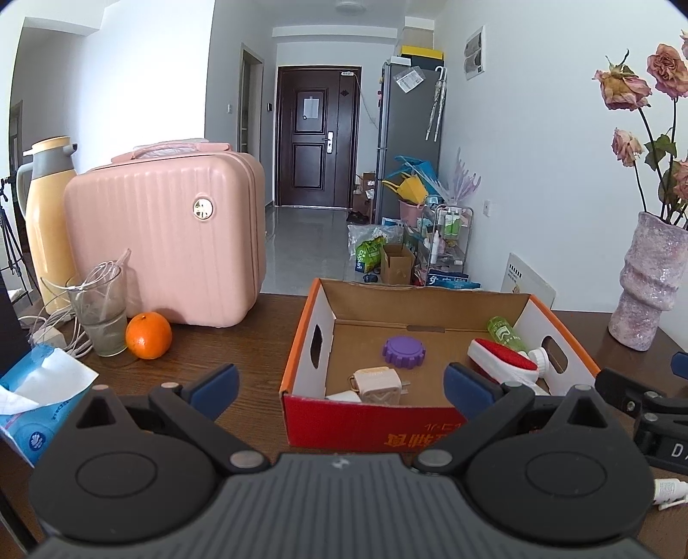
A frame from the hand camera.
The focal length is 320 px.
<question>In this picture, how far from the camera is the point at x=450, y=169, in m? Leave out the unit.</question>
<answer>2.4</answer>
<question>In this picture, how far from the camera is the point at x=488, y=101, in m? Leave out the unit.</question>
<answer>1.5</answer>
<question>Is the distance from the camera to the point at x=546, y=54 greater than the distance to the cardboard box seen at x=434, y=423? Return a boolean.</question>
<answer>True</answer>
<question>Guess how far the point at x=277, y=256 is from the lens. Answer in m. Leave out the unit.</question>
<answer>2.9</answer>
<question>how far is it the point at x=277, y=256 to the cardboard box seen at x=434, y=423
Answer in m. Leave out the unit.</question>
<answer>2.7</answer>
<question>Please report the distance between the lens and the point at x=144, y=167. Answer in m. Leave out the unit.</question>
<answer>0.3</answer>
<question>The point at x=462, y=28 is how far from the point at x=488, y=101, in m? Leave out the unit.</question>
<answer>0.9</answer>
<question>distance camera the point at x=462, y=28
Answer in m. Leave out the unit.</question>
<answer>1.8</answer>
